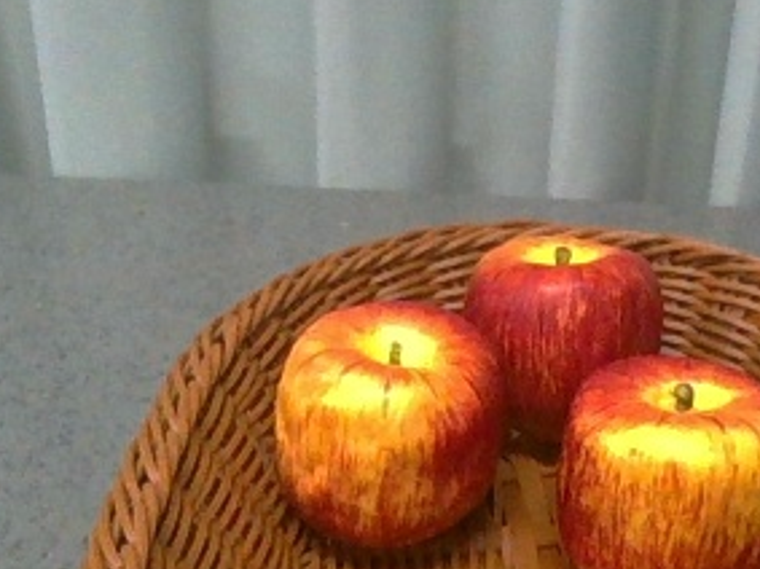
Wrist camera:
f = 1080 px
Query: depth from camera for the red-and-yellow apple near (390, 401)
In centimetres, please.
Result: 29.2 centimetres
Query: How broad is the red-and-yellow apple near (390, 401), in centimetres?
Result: 6.5 centimetres
